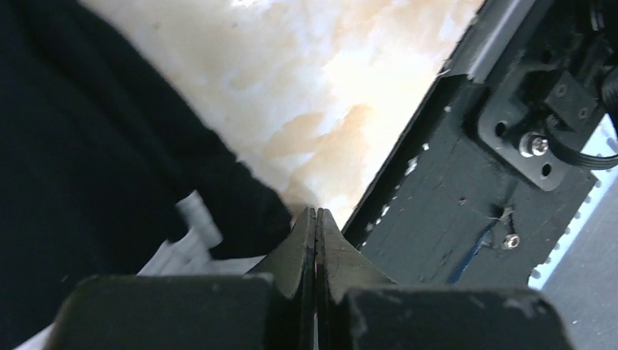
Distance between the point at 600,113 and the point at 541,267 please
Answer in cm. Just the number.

9.3

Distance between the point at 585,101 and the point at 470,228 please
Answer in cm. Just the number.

8.2

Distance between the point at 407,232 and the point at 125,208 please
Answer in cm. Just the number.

12.4

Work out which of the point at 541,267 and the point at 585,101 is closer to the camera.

point at 585,101

